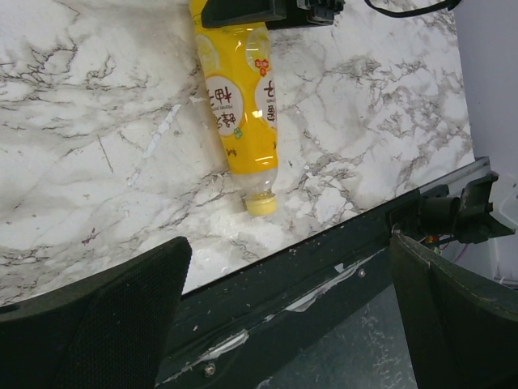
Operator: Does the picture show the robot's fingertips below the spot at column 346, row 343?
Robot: No
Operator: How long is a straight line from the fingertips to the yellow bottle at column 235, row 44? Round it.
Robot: About 22 centimeters
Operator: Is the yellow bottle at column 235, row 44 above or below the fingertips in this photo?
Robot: Above
